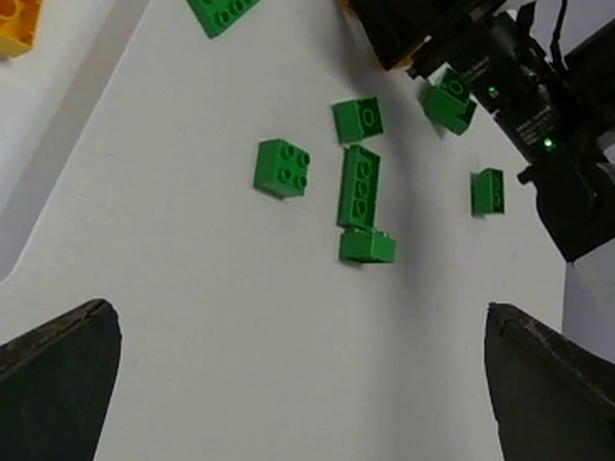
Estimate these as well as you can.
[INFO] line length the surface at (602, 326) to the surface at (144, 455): 71.2 cm
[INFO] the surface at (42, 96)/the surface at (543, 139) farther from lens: the surface at (543, 139)
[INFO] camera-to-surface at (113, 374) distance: 14.6 cm
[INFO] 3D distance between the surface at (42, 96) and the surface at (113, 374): 23.2 cm
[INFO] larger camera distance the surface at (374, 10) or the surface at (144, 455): the surface at (374, 10)
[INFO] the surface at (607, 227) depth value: 44.6 cm
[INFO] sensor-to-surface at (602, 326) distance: 88.4 cm
